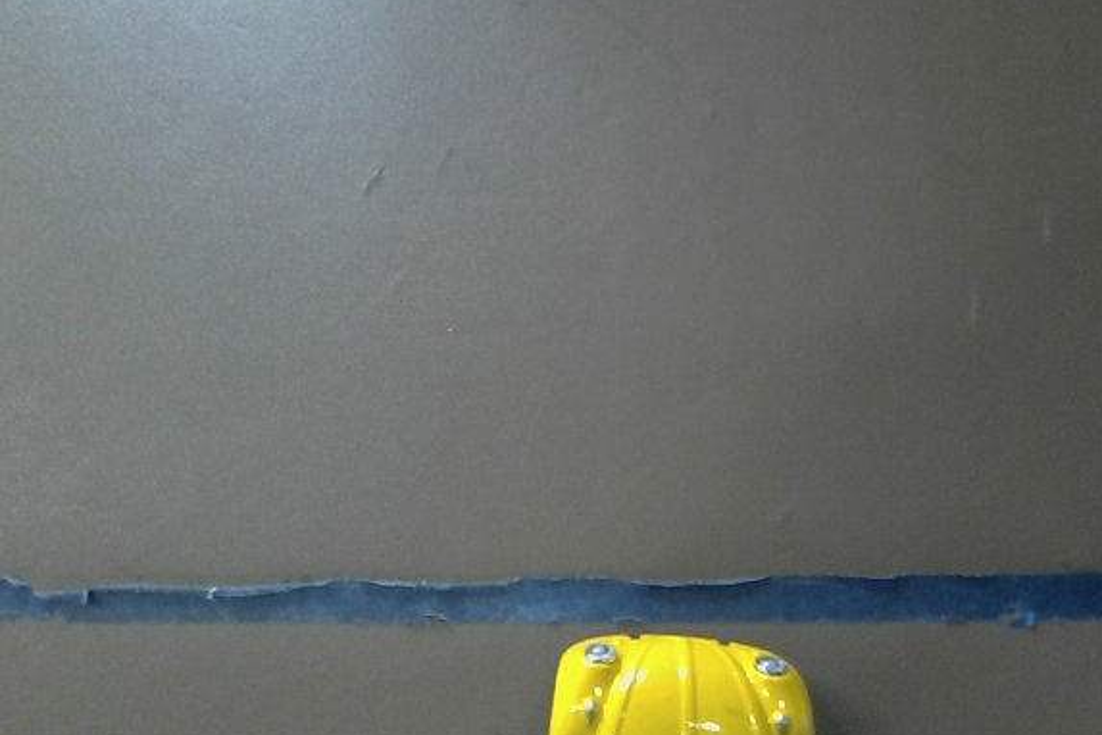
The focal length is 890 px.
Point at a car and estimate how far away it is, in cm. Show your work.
Position in the image: (664, 720)
Opposite edges: (551, 721), (812, 721)
Size in pixels = 812 − 551 = 261 px
True size ≈ 4.5 cm
Depth = focal length × true size ÷ size in pixels = 890 × 4.5 ÷ 261 = 15.3 cm
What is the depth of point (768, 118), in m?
0.245
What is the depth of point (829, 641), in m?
0.189
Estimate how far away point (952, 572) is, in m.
0.195
